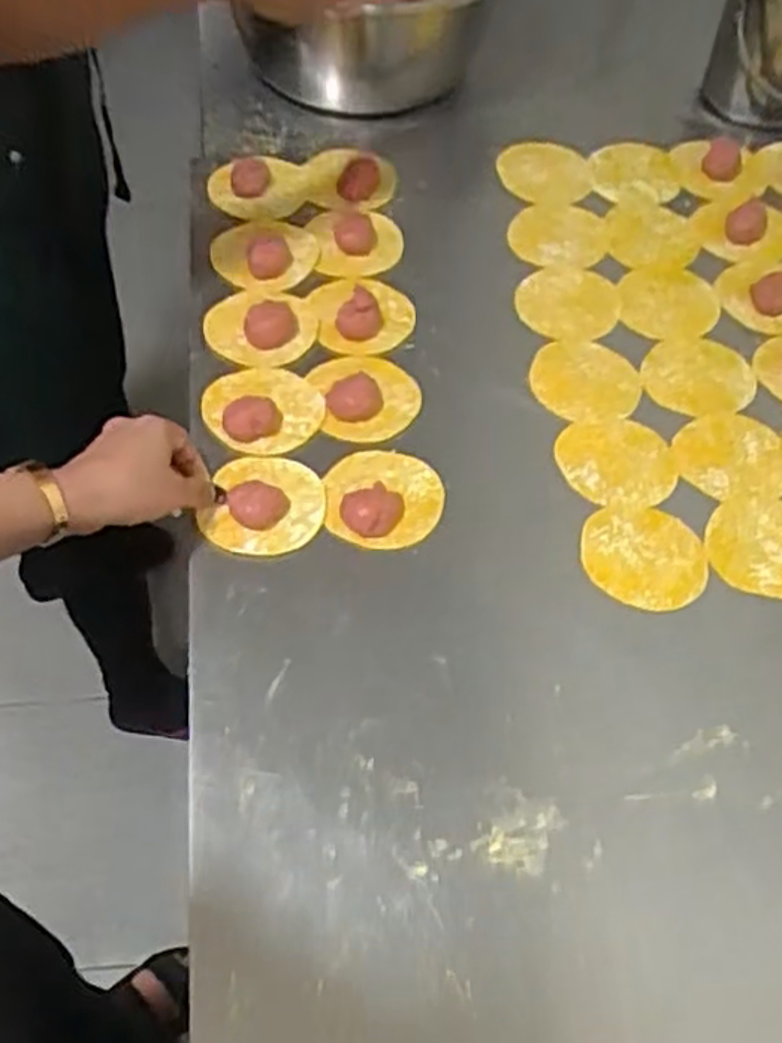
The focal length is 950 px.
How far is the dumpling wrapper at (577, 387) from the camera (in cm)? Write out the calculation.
Edges: (528, 382), (640, 382)
Real size ≈ 8.5 cm
Size in pixels = 640 − 528 = 112 px
Depth = focal length × real size ÷ size in pixels = 950 × 8.5 ÷ 112 = 72.1 cm
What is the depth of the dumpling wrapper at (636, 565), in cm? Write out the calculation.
Edges: (579, 559), (707, 559)
Real size ≈ 8.7 cm
Size in pixels = 707 − 579 = 128 px
Depth = focal length × real size ÷ size in pixels = 950 × 8.7 ÷ 128 = 64.6 cm
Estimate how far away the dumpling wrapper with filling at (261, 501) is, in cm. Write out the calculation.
Edges: (195, 516), (325, 516)
Real size ≈ 8.7 cm
Size in pixels = 325 − 195 = 130 px
Depth = focal length × real size ÷ size in pixels = 950 × 8.7 ÷ 130 = 63.6 cm
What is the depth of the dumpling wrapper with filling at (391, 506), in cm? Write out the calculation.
Edges: (326, 500), (445, 500)
Real size ≈ 8.1 cm
Size in pixels = 445 − 326 = 119 px
Depth = focal length × real size ÷ size in pixels = 950 × 8.1 ÷ 119 = 64.7 cm
